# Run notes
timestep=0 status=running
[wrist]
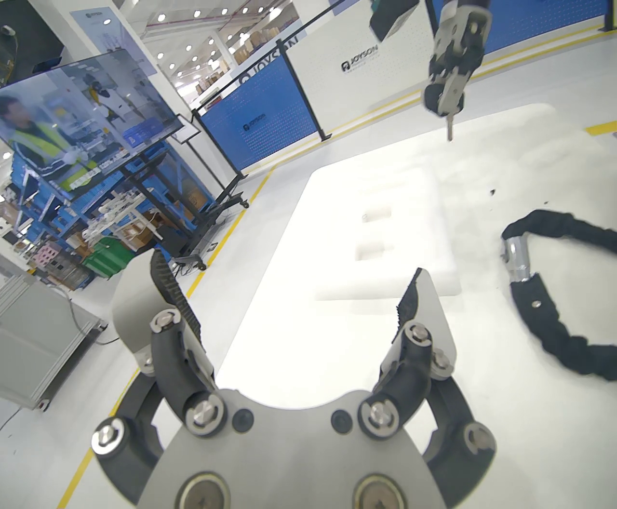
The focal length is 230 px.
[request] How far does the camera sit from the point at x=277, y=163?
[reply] The point at x=277, y=163 sits about 3.58 m away.
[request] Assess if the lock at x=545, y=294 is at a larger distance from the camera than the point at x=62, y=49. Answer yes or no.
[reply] No.
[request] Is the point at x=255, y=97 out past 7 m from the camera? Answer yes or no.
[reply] No.
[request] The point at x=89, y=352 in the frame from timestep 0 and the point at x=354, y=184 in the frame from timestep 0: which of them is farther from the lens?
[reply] The point at x=89, y=352 in the frame from timestep 0 sits farther back.
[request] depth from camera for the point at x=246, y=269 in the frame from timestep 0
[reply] It's roughly 1.84 m from the lens.
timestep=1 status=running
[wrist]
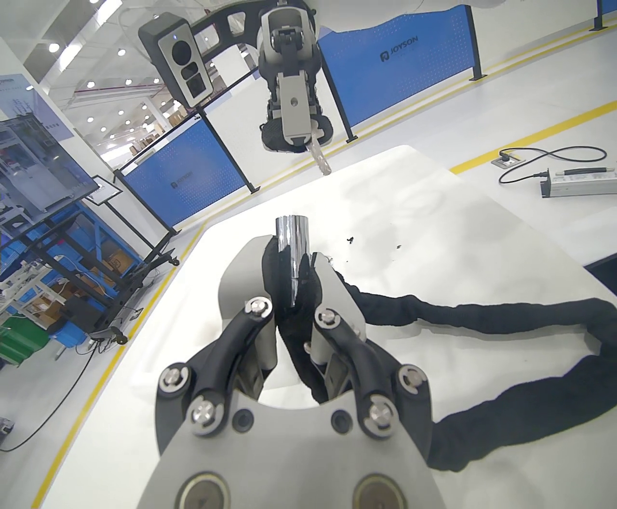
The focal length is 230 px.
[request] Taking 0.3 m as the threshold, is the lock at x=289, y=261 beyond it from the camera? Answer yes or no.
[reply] No.
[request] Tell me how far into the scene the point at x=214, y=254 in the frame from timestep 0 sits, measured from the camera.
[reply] Looks like 2.36 m.
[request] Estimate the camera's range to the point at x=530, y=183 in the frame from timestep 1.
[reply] 1.04 m.
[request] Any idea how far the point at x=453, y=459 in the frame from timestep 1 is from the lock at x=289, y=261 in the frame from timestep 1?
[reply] Close to 0.15 m.
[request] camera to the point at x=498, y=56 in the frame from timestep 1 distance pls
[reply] Its depth is about 2.30 m.
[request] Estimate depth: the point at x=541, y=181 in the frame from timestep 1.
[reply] Looks like 0.99 m.
